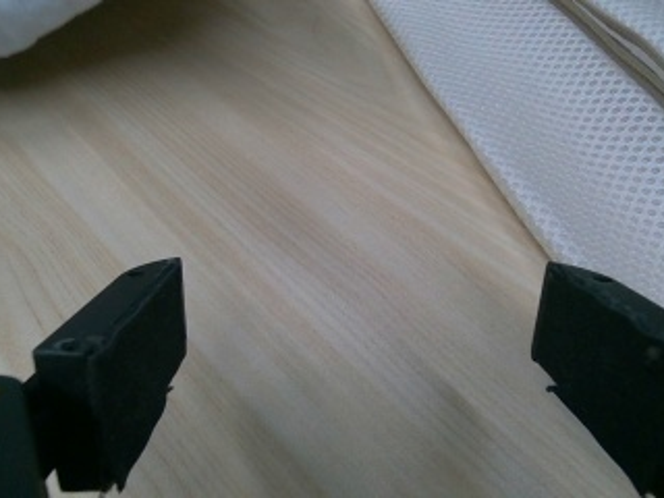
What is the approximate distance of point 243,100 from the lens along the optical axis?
18.2 cm

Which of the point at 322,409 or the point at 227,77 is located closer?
the point at 322,409

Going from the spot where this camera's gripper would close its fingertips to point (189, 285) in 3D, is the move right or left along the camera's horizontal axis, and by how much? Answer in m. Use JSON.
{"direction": "left", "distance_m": 0.047}

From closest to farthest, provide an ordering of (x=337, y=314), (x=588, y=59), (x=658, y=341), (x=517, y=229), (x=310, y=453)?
(x=658, y=341), (x=310, y=453), (x=337, y=314), (x=517, y=229), (x=588, y=59)

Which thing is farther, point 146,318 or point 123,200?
point 123,200

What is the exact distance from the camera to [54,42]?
199 millimetres

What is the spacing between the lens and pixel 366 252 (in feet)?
0.47

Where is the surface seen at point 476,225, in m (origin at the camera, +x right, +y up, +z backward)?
(0.048, 0.008, -0.152)

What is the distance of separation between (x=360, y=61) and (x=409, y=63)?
2.2cm

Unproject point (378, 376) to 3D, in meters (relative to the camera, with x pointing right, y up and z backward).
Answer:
(0.012, -0.034, -0.122)

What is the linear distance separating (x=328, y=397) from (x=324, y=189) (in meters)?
0.07

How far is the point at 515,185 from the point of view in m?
0.15

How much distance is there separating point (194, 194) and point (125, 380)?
0.10 meters

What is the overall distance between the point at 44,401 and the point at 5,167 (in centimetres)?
13.5

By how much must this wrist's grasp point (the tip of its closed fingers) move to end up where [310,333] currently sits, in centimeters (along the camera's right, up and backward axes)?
(-1.1, -1.7, -1.6)

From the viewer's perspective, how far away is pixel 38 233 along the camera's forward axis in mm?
142

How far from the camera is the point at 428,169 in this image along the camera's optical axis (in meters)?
0.17

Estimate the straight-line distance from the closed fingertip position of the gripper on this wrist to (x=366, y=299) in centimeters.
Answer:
2.5

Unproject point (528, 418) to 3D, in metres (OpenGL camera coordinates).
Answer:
(0.051, -0.044, -0.118)

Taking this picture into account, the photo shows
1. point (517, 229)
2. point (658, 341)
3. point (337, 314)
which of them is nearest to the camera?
point (658, 341)

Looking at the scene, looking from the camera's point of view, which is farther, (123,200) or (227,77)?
(227,77)

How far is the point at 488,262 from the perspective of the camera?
0.474ft

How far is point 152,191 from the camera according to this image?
6.06 inches

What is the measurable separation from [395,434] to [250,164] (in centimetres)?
10.2

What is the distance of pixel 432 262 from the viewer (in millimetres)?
143

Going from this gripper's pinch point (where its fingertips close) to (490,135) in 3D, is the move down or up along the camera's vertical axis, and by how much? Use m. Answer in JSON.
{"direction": "up", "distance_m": 0.048}

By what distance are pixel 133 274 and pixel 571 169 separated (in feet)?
0.47
